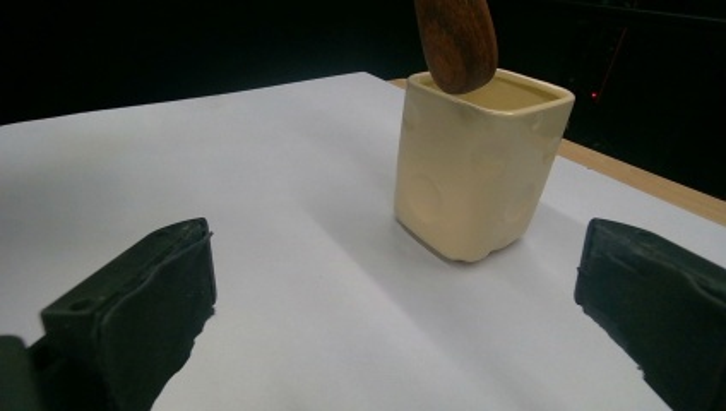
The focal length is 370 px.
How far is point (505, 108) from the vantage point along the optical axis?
26.4 cm

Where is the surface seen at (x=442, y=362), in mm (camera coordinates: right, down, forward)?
(42, 82, 194)

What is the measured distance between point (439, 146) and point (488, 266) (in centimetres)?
9.4

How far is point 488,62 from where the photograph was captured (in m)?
0.178

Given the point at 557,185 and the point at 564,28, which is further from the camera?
the point at 564,28

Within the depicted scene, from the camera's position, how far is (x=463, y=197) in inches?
8.67

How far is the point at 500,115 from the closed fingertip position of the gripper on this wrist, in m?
0.112

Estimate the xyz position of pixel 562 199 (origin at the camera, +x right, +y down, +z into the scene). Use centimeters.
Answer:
(18.0, -0.5, 33.3)

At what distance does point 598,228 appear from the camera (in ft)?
0.255

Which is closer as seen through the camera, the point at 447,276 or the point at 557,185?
the point at 447,276

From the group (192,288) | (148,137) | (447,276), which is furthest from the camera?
(148,137)

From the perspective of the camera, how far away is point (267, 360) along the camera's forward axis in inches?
7.52

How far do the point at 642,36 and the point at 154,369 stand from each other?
1969mm

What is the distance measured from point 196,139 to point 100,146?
92mm

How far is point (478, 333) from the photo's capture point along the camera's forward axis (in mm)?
210

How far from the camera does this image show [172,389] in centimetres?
17.6

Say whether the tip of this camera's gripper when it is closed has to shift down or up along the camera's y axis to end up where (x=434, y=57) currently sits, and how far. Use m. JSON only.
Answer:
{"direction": "up", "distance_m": 0.081}

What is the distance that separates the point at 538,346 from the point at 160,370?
197mm

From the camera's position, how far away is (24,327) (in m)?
0.201

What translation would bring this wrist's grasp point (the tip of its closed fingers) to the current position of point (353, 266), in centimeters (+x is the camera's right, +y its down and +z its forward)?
(-1.5, 3.5, 13.9)

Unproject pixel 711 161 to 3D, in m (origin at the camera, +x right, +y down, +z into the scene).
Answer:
(1.276, -0.158, 1.353)

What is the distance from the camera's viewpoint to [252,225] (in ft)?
0.928

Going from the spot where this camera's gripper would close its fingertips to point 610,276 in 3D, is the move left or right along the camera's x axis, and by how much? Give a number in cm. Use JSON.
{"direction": "right", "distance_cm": 4.2}

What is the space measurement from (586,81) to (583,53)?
242 mm

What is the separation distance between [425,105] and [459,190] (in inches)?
2.15

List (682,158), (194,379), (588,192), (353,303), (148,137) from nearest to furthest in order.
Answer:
(194,379)
(353,303)
(588,192)
(148,137)
(682,158)
